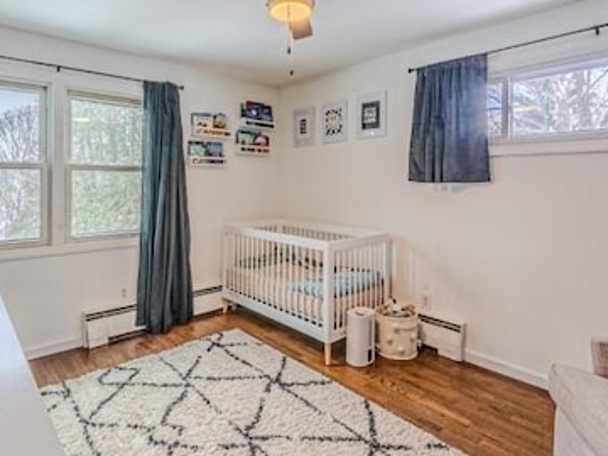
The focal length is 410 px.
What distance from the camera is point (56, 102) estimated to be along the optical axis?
2.79 metres

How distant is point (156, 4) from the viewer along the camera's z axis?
2185 mm

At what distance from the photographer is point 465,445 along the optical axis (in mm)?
2130

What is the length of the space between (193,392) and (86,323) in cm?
116

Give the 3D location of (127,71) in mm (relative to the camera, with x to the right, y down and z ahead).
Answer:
(-1451, -1284, 3102)

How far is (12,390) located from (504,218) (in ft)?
8.89

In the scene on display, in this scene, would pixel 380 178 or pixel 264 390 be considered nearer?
pixel 264 390

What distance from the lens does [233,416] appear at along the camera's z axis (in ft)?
7.35

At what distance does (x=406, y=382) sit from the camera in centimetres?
271

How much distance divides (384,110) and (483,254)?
1337mm

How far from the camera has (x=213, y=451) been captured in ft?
6.47

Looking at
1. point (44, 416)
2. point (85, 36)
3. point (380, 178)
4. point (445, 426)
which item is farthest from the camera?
point (380, 178)

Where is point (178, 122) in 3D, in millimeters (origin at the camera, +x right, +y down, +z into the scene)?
(-1088, -915, 3327)

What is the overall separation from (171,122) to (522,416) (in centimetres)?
308

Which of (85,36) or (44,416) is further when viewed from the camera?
(85,36)

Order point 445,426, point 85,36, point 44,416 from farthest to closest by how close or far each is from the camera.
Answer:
point 85,36, point 445,426, point 44,416

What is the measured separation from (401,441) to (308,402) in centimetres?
53

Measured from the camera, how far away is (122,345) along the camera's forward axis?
310 cm

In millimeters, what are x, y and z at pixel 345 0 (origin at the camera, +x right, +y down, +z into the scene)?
(227, -1297, 2189)

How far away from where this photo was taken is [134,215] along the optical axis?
10.9ft

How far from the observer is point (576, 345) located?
256 cm

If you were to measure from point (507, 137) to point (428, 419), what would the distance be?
177 cm
